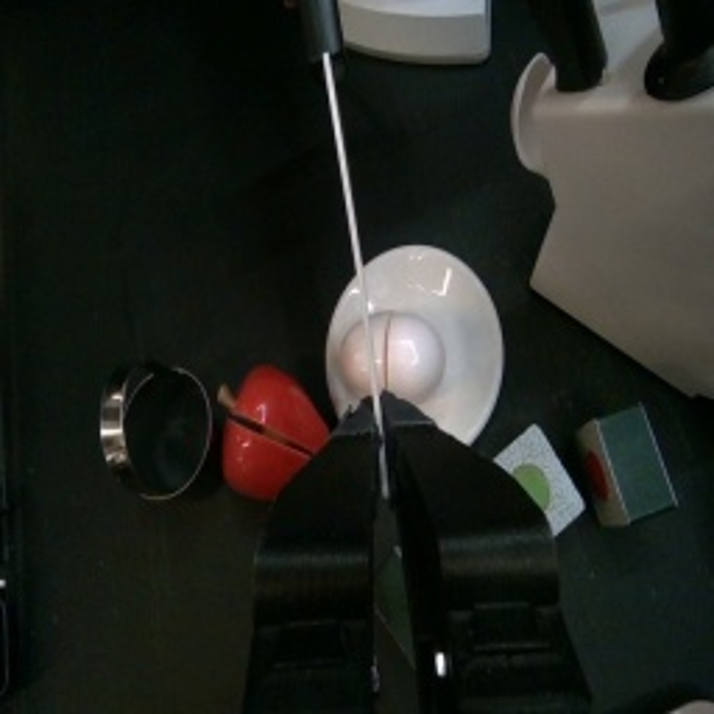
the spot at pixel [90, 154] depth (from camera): 14.1 inches
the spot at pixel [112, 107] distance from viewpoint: 14.5 inches
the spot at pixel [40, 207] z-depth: 14.0 inches
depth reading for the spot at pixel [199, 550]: 10.0 inches
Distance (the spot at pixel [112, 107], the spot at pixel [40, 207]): 3.4 inches
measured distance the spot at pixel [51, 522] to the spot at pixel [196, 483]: 4.8 inches
